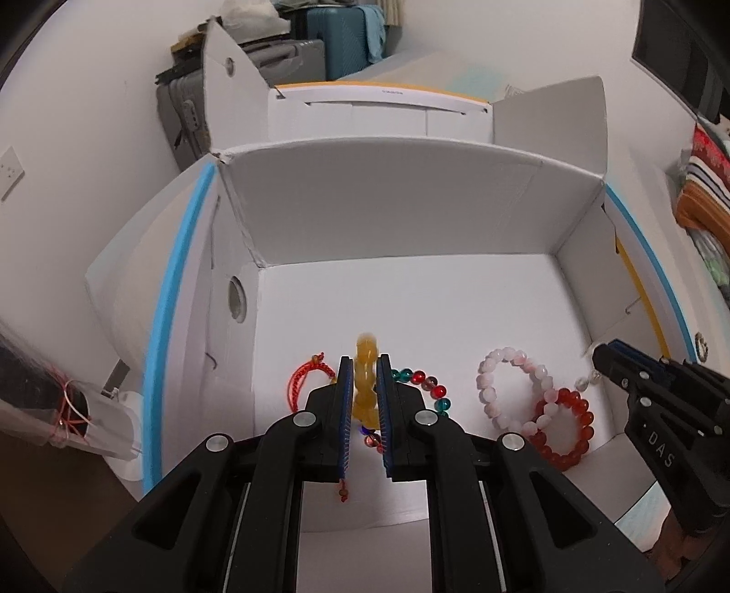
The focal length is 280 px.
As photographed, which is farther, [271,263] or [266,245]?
[271,263]

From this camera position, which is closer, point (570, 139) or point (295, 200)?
point (295, 200)

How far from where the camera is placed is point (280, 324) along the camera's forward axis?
8.55 inches

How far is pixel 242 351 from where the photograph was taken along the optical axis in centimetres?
18.2

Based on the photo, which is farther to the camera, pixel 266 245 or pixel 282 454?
pixel 266 245

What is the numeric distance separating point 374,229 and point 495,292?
0.13 meters

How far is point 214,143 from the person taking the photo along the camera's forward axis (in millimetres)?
138

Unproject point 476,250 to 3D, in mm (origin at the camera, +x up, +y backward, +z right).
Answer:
(48, -258, 111)

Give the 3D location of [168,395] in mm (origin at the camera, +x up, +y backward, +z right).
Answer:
(-37, -84, -75)

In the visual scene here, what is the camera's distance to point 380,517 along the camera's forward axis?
0.15 m

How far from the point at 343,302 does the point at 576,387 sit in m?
0.23

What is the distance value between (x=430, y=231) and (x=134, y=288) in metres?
0.32

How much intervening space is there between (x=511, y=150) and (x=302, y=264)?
0.20 metres

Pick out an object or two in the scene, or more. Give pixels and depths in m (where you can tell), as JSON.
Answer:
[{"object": "dark window", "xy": [680, 49]}, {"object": "amber beads", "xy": [367, 365], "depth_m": 0.116}]

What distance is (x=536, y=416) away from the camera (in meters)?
0.18

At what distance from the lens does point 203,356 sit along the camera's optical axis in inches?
4.67

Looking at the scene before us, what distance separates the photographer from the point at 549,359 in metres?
0.21

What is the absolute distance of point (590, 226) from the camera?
20.7 centimetres
